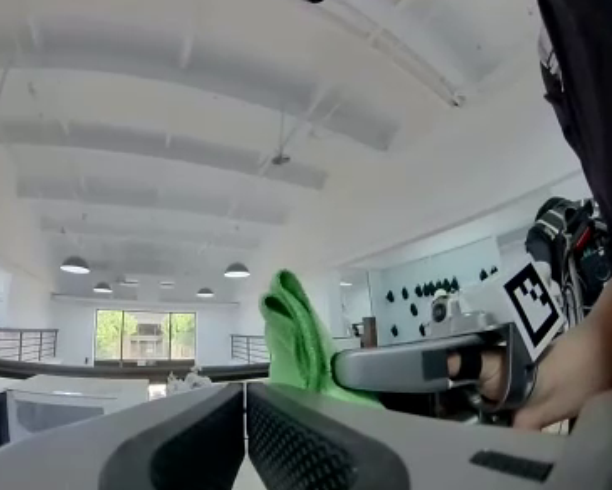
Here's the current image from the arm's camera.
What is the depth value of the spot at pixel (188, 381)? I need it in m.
0.665 metres
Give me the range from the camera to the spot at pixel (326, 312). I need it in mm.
4680 millimetres
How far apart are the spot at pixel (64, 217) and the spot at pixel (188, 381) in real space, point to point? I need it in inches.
201.0 inches
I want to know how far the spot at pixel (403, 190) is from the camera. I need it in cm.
340.9 centimetres
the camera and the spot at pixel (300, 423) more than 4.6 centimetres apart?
yes
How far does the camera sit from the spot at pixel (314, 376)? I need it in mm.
142 millimetres
